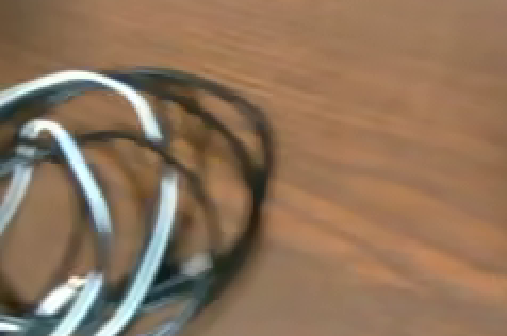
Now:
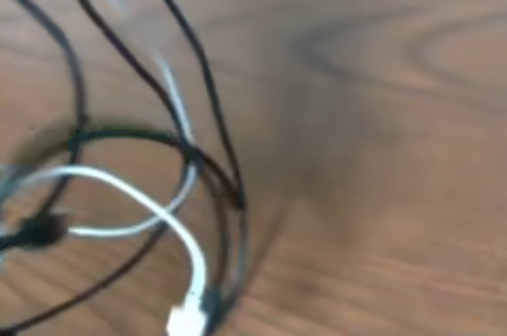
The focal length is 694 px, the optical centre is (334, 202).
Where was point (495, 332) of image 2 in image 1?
[378, 161]
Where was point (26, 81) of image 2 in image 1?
out of view
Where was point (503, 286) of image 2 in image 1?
[390, 119]
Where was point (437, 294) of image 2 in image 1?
[325, 123]
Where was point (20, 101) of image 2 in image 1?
out of view
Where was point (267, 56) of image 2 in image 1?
out of view
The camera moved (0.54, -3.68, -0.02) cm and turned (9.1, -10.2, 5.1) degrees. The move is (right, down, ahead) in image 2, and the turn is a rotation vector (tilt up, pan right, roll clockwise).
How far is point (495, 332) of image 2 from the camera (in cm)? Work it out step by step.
Same point in image 1: (378, 161)
Lens distortion: small
Corrected for the turn = (378, 161) rotated by (-9.1, 10.2, -5.1) degrees = (506, 263)
Disparity in y = 263 - 332 = -69 px
Pixels from centre = 263 - 202 = 61 px
Depth = (focal length × move down - pixels from centre × move ahead) / disparity = (694 × (-3.68) - 61 × (-0.02)) / (-69) = (-2553.92 - (-1.22)) / (-69) = -2552.7 / (-69) = 37.0 cm
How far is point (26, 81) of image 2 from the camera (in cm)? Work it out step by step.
Same point in image 1: out of view, so can't triangulate
Depth ≈ 64.5 cm
